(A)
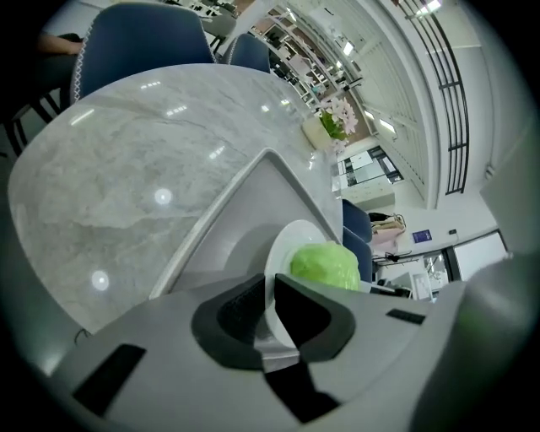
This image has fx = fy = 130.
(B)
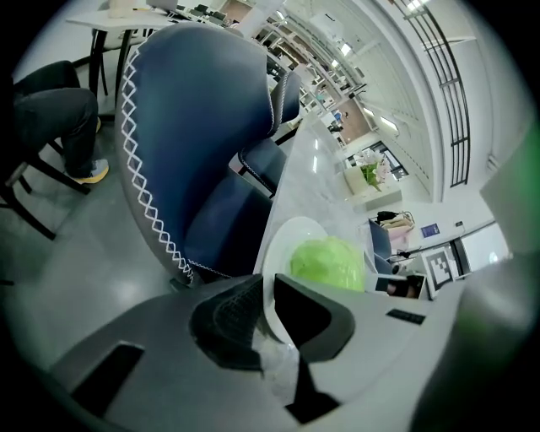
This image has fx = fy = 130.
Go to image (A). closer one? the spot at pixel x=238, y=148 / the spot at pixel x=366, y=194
spot at pixel x=238, y=148
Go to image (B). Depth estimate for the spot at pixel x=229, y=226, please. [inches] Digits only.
16.3
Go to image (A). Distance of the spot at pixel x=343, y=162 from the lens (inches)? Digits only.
204.8
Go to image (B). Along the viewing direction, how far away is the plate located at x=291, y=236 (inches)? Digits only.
5.8
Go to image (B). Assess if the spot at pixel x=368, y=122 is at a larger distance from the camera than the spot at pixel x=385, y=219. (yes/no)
yes
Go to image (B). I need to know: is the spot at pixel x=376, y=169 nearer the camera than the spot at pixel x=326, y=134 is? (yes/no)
yes
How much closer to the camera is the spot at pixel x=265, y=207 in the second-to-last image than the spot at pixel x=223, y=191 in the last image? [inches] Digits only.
10.2
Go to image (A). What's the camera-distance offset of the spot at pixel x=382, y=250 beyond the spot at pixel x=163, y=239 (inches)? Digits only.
86.7
